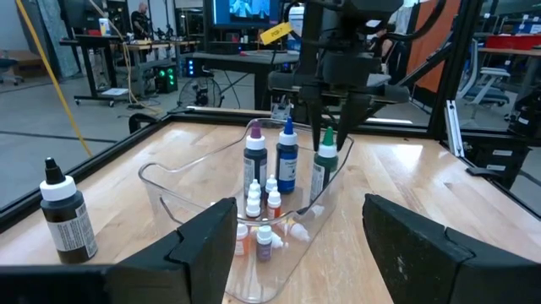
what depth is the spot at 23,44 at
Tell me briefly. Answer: Maybe 3736 mm.
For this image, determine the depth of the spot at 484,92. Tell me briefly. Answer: 2927 mm from the camera.
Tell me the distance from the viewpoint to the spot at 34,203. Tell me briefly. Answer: The depth is 378 mm.
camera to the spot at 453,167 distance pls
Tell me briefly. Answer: Somewhere near 553 mm.
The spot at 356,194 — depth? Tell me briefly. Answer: Somewhere near 447 mm.
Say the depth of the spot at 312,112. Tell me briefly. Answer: About 361 mm.
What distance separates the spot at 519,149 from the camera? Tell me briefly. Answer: Its depth is about 674 mm.
